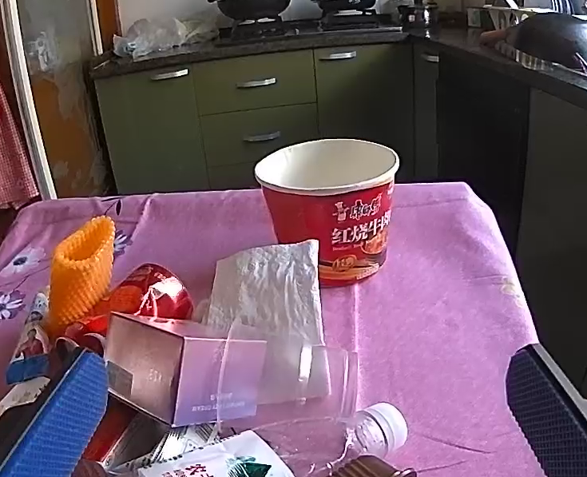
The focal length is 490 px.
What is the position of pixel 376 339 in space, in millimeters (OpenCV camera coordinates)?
(69, 85, 400)

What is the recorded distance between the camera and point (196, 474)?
21.4 cm

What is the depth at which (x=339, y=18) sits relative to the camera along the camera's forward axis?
1.981 metres

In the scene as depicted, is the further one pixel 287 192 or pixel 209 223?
pixel 209 223

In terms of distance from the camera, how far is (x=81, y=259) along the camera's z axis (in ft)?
0.998

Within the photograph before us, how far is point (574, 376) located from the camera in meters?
1.032

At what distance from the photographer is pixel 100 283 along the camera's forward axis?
12.18 inches

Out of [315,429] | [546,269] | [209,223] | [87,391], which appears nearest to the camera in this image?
[87,391]

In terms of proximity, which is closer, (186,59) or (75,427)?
(75,427)

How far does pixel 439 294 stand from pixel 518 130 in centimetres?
91.5

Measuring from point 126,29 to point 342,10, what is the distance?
102.4 cm

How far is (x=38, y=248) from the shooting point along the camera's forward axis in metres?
0.573

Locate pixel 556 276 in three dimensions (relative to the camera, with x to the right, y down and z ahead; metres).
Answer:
(0.647, 0.100, 1.092)

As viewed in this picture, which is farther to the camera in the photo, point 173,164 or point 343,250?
point 173,164

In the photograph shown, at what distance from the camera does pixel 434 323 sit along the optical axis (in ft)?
1.349

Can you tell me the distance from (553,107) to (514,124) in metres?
0.190

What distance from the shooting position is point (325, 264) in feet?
1.417

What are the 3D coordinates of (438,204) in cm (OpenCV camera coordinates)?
(17.4, -4.1, 57.6)

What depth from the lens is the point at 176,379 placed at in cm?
24.9

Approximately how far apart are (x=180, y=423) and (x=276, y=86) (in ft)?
5.700

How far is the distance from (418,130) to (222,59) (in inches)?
32.82

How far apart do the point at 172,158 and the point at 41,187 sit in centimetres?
68.4

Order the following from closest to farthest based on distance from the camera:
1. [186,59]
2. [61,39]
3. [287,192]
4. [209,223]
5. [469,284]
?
[287,192]
[469,284]
[209,223]
[61,39]
[186,59]
